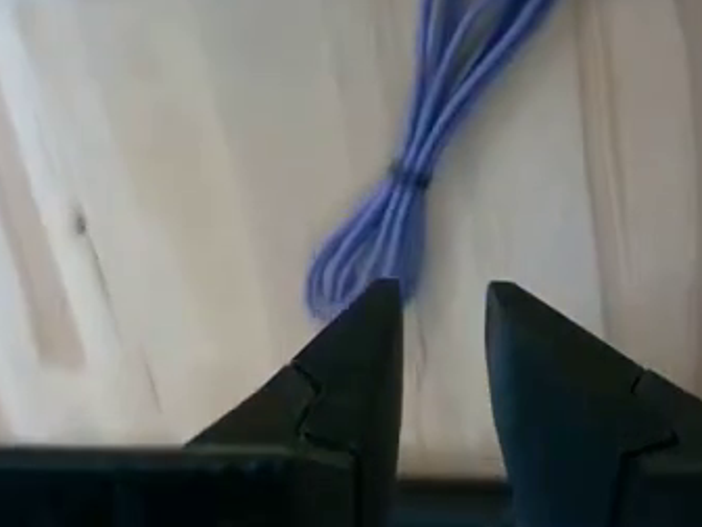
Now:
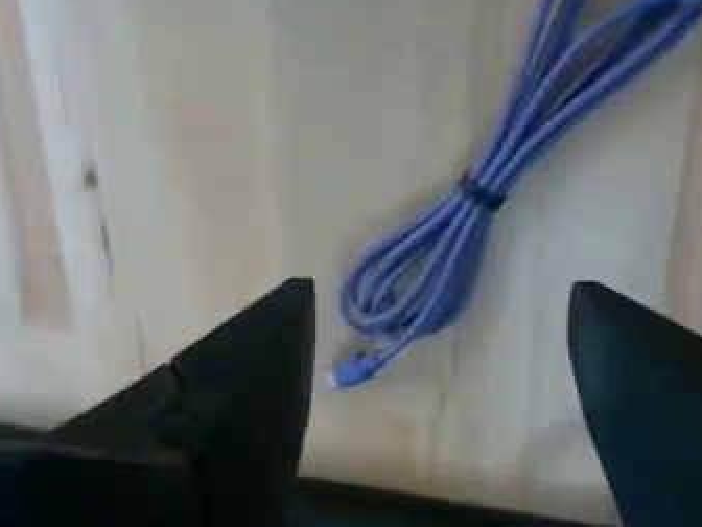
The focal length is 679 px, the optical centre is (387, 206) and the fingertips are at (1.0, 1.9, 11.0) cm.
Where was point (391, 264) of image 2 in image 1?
[346, 254]
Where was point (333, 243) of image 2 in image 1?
[295, 245]
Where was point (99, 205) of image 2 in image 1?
[91, 246]
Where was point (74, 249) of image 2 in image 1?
[75, 290]
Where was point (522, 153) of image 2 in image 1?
[434, 135]
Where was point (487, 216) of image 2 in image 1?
[419, 195]
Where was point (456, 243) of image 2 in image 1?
[395, 225]
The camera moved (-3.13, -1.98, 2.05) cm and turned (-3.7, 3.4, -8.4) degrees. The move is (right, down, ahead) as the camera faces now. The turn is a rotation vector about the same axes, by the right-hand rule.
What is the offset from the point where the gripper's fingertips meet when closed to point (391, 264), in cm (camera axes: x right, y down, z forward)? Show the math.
Same point in image 1: (346, 254)
Lens distortion: small
With the camera's turn undone = (346, 254) rotated by (3.7, -3.4, 8.4) degrees = (302, 201)
Parallax in x = 302 - 391 = -89 px
Pixels from centre = 302 - 387 = -85 px
Depth = (focal length · move right - pixels from centre · move ahead) / parallax = (679 · (-3.13) - (-85) · 2.05) / (-89) = (-2125.27 - (-174.25)) / (-89) = -1951.02 / (-89) = 21.9 cm
Right of the camera = (x - centre x) · depth / focal length = (391 - 387) · 21.9 / 679 = 0.1 cm
Down from the camera = (y - centre y) · depth / focal length = (264 - 206) · 21.9 / 679 = 1.9 cm
Offset = (right, down, depth) - fingertips = (0.1, 1.9, 21.9) - (1.0, 1.9, 11.0) = (-0.9, 0.0, 10.9) cm
Between the fingers? no
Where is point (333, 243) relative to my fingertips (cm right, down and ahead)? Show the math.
Same point in image 1: (295, 245)
Lens distortion: small
With the camera's turn undone = (295, 245) rotated by (3.7, -3.4, 8.4) degrees = (252, 184)
Parallax in x = 252 - 333 = -81 px
Pixels from centre = 252 - 387 = -135 px
Depth = (focal length · move right - pixels from centre · move ahead) / parallax = (679 · (-3.13) - (-135) · 2.05) / (-81) = (-2125.27 - (-276.75)) / (-81) = -1848.52 / (-81) = 22.8 cm
Right of the camera = (x - centre x) · depth / focal length = (333 - 387) · 22.8 / 679 = -1.8 cm
Down from the camera = (y - centre y) · depth / focal length = (243 - 206) · 22.8 / 679 = 1.2 cm
Offset = (right, down, depth) - fingertips = (-1.8, 1.2, 22.8) - (1.0, 1.9, 11.0) = (-2.8, -0.7, 11.8) cm
Between the fingers? no
